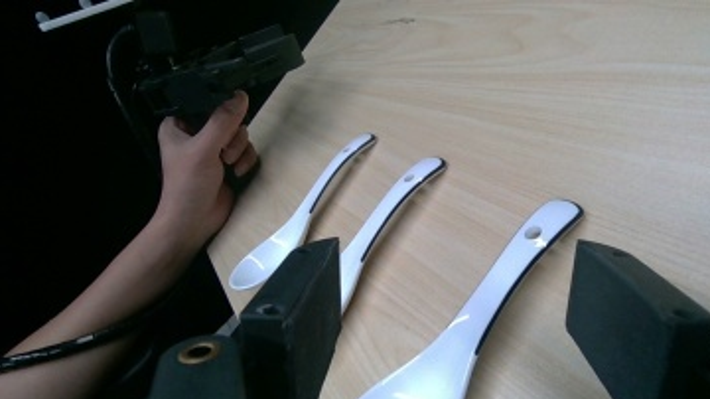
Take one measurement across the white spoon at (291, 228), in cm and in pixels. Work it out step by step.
Real size: about 13.0 cm
Edges: (237, 290), (374, 136)
Size in the image = sqrt((374 - 237)^2 + (290 - 136)^2) = 206 px
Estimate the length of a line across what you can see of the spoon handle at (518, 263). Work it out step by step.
Real size: about 6.7 cm
Edges: (460, 342), (565, 202)
Size in the image = sqrt((565 - 460)^2 + (342 - 202)^2) = 175 px
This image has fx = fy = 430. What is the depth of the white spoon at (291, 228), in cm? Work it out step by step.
Distance = focal length * real size / size in the image = 430 * 13.0 / 206 = 27.1 cm
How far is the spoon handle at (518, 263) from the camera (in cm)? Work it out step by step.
Distance = focal length * real size / size in the image = 430 * 6.7 / 175 = 16.5 cm
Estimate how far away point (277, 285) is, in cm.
7.9
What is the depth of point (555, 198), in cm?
17.5
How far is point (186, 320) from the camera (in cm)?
38.4
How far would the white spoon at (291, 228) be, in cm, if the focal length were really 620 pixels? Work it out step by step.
Distance = focal length * real size / size in the image = 620 * 13.0 / 206 = 39.1 cm
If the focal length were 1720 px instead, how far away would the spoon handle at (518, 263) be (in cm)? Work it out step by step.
Distance = focal length * real size / size in the image = 1720 * 6.7 / 175 = 65.9 cm
